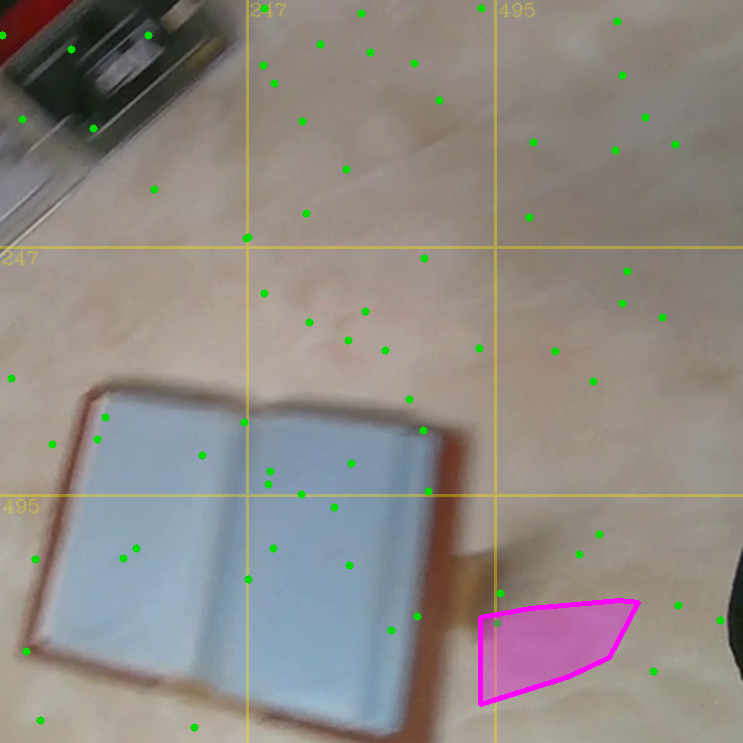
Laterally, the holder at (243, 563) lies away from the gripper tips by 36mm left.
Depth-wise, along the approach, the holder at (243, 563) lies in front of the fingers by 142mm.
